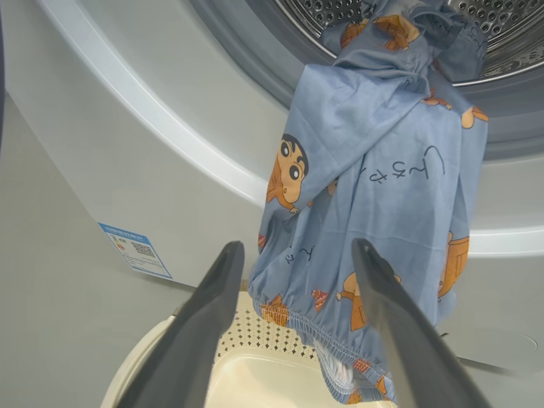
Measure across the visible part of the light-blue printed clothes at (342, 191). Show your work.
Physical size ~ 13.3 cm
Edges: (269, 178), (471, 216)
Size in pixels = sqrt((471 - 269)**2 + (216 - 178)**2) = 206 px
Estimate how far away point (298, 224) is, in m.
0.19
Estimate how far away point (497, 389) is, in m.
0.41
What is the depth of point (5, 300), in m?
0.36
